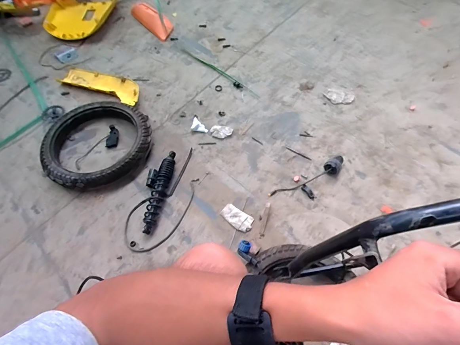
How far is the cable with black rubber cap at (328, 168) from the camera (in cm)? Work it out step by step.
Edges: (270, 196), (342, 156)
Real span ≈ 27.2 cm
Apparent span = √((342 − 270)² + (196 − 156)²) = 82 px
Focal length ≈ 280 px
Distance from the camera = focal length × real span / apparent span = 280 × 27.2 / 82 = 92.9 cm
